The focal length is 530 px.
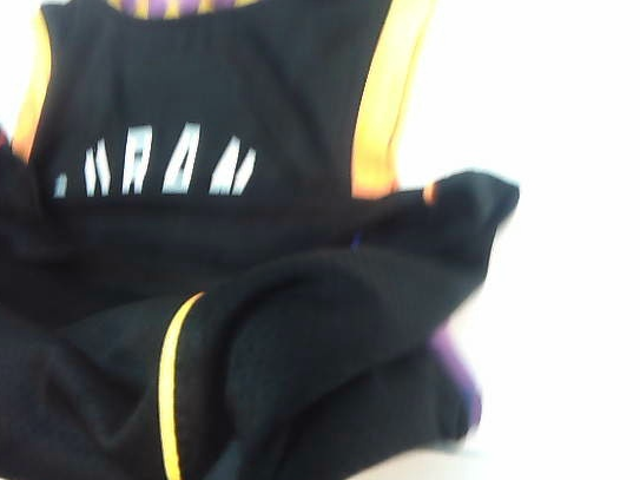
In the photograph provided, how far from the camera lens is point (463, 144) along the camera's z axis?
0.779ft

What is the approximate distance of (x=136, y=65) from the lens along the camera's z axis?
340 mm

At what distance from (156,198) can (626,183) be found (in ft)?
0.766

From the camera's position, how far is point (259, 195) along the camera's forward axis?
0.901ft

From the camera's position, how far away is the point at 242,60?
29.8cm

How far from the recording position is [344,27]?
0.270 meters

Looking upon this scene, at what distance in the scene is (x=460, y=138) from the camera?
0.782 feet

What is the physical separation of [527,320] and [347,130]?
0.119m

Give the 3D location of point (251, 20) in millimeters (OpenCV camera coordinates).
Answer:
(-38, -122, 301)

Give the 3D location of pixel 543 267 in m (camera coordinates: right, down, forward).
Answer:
(0.090, 0.011, 0.215)

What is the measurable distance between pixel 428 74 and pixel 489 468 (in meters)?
0.170

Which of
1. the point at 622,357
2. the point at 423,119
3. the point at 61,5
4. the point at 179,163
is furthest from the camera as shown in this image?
the point at 61,5

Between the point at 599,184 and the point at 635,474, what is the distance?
107 mm

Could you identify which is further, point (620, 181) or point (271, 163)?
point (271, 163)

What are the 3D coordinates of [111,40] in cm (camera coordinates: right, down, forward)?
(-13.7, -13.1, 35.4)

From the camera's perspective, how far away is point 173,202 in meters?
0.300

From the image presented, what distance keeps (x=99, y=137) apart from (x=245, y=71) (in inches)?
4.42

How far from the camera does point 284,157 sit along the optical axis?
0.273 meters

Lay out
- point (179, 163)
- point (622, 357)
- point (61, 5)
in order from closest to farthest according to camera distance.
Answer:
1. point (622, 357)
2. point (179, 163)
3. point (61, 5)

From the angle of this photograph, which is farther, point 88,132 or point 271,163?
point 88,132

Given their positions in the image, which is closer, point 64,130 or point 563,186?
point 563,186

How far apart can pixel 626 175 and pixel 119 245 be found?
25.6cm

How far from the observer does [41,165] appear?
359 millimetres
